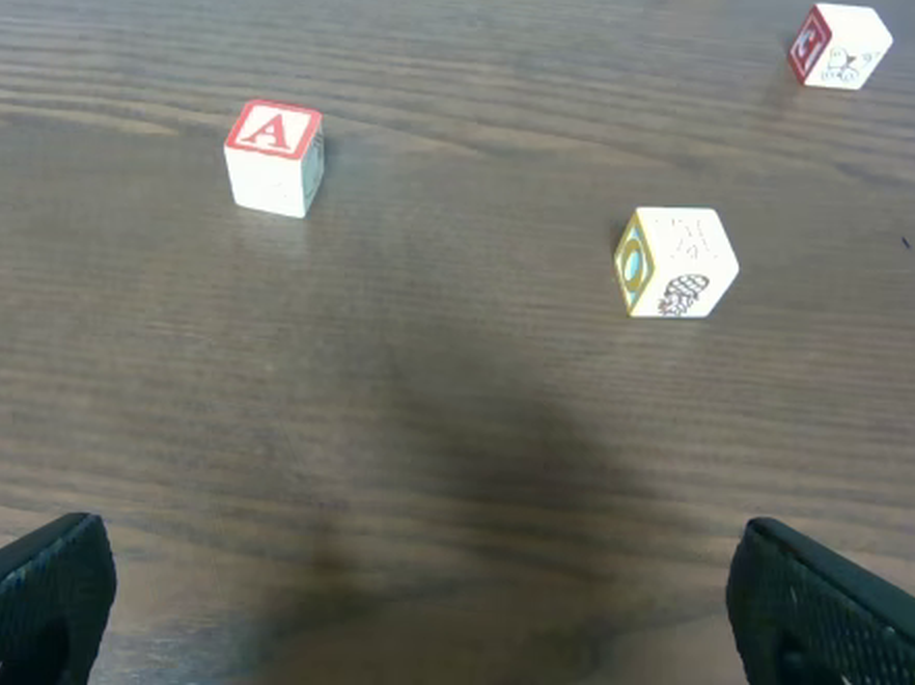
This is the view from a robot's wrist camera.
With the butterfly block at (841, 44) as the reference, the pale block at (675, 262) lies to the left in the picture.
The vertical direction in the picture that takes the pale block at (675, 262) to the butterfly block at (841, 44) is up.
